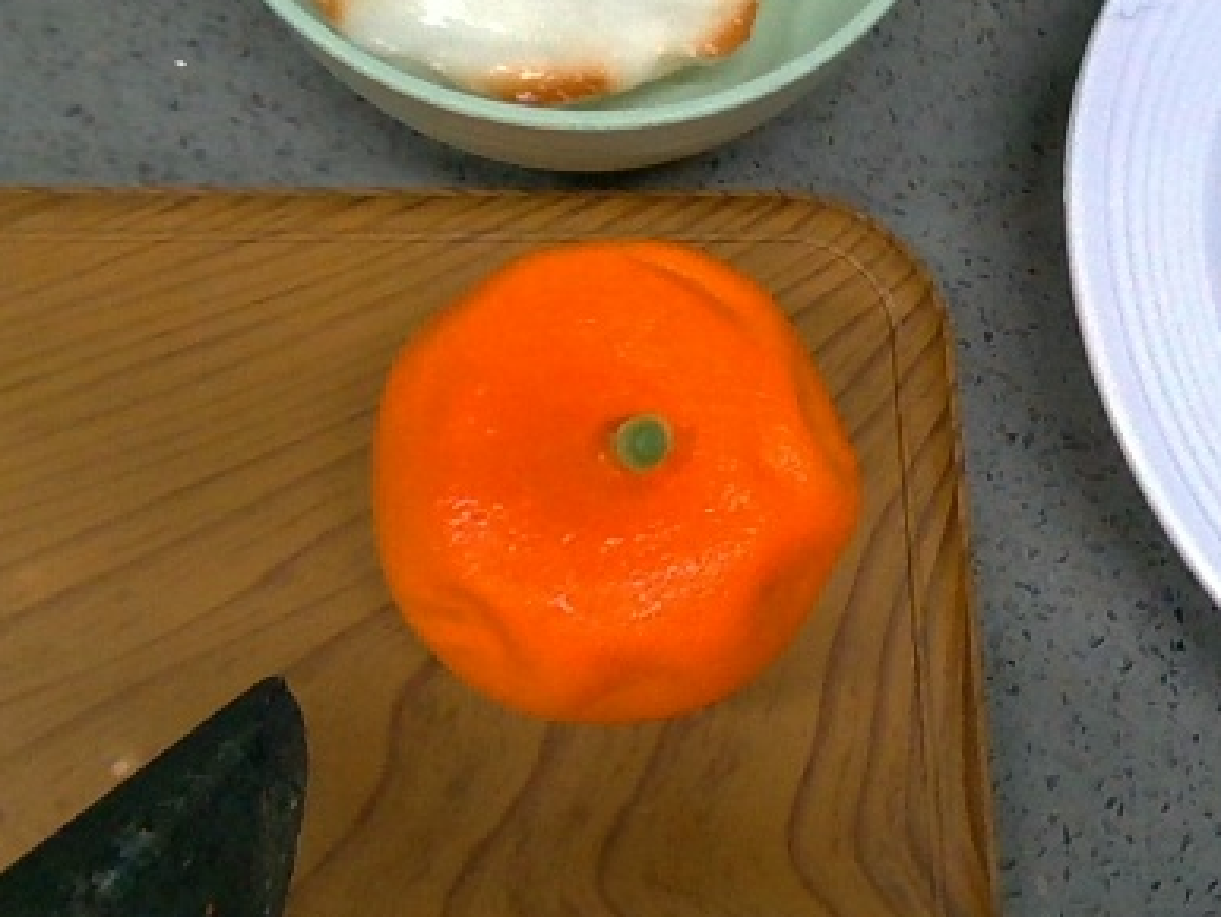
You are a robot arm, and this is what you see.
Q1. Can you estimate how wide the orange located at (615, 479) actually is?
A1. ~0.069 m

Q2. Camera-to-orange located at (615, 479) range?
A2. ~0.171 m

